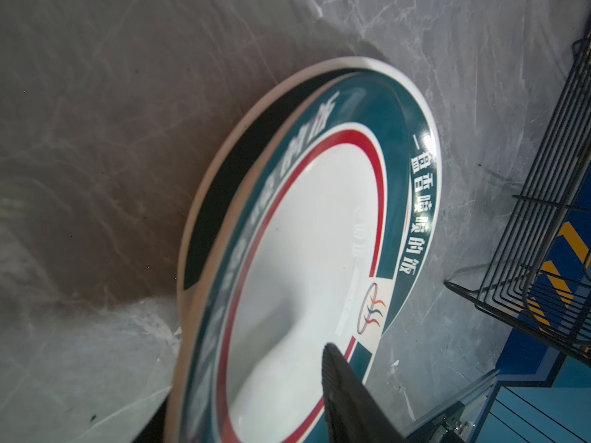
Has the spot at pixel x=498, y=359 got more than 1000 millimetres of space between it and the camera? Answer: No.
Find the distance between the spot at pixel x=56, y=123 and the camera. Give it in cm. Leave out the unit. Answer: 7.0
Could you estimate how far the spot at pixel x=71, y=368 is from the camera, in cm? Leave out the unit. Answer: 9.3
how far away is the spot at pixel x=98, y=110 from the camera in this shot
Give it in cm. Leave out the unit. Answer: 7.5
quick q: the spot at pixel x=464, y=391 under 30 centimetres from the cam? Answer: No.
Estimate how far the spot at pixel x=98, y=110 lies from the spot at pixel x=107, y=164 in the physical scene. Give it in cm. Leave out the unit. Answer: 1.7
